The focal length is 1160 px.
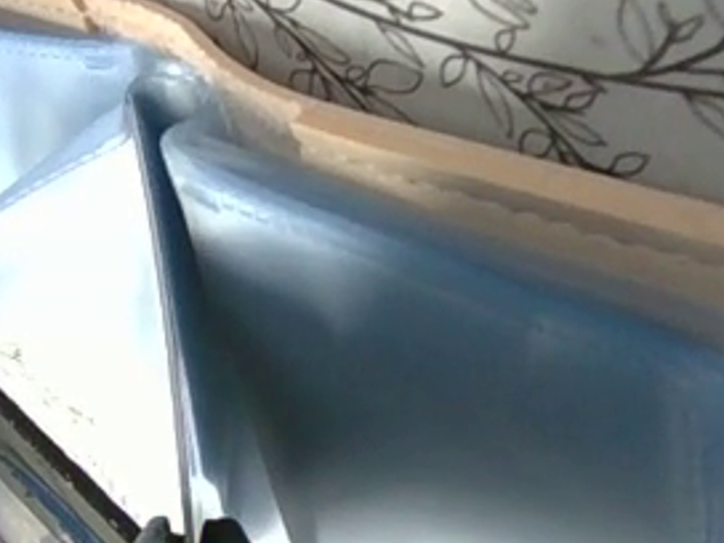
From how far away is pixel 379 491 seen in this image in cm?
13.5

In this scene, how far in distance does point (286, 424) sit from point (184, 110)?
4.1 centimetres

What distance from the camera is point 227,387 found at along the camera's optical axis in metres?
0.15

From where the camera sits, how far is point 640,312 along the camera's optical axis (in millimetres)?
91

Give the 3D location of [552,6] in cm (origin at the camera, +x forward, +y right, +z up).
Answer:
(8.1, 1.2, 1.7)

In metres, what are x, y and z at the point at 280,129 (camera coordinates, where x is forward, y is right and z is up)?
(0.114, -0.008, 0.014)

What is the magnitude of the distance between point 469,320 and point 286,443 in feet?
0.16

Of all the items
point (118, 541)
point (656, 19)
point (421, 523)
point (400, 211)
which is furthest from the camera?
point (118, 541)

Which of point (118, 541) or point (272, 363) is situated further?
point (118, 541)

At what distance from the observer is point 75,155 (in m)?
0.15

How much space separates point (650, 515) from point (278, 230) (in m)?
0.04

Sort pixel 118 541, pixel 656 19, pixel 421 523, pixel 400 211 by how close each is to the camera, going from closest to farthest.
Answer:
pixel 656 19 < pixel 400 211 < pixel 421 523 < pixel 118 541

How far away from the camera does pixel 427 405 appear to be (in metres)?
0.12

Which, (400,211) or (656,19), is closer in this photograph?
(656,19)

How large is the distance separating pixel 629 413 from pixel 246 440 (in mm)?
67

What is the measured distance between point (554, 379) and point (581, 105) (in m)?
0.03

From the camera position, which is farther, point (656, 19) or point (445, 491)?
point (445, 491)

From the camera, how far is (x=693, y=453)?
0.09m

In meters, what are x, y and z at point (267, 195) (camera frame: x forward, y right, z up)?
(0.117, -0.010, 0.007)

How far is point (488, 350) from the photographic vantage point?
10.5 cm

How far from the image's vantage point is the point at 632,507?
4.05 inches

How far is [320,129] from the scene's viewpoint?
0.354 ft
